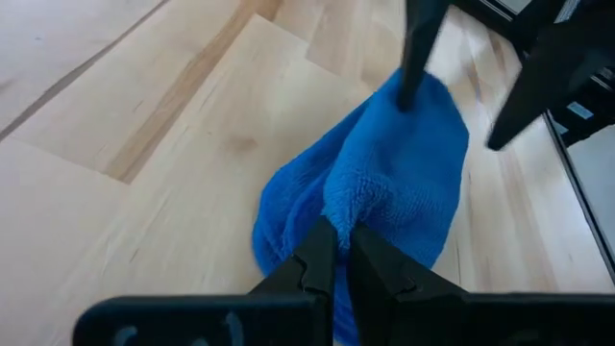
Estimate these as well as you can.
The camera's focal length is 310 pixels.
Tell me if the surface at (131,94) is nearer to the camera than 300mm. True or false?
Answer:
true
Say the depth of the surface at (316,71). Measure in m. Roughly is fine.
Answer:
0.21m
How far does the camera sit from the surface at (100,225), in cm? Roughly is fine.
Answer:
11cm
